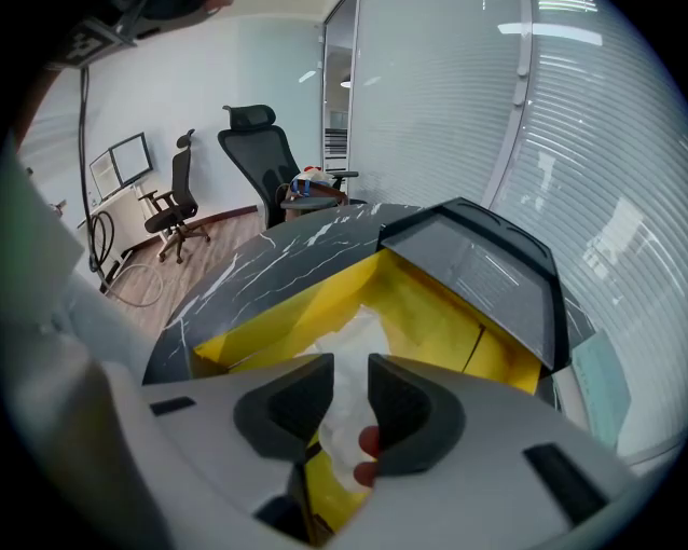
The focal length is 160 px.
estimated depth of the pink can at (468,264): no pink can visible
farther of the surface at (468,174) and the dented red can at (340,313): not visible
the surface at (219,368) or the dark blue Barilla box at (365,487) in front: no dark blue Barilla box visible
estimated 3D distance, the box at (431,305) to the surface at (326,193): 76.0 centimetres
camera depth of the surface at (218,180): 140.7 centimetres
